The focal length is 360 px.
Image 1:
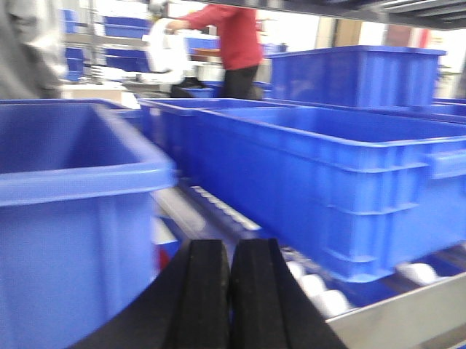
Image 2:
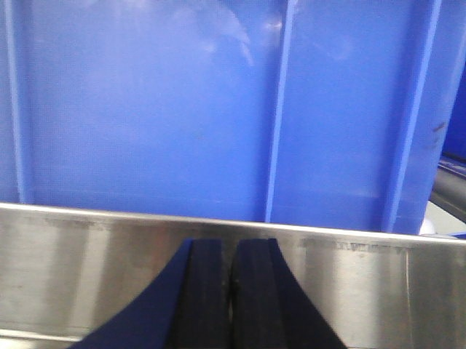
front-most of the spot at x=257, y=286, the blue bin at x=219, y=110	spot at x=257, y=286
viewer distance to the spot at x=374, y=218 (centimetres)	21.6
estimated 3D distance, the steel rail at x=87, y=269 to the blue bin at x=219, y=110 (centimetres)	11.7
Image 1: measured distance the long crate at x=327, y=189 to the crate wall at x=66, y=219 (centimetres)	27.9
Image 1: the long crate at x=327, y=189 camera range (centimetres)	40.9
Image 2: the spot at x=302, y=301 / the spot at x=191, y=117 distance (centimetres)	13.8
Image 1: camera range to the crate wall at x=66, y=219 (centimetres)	24.3
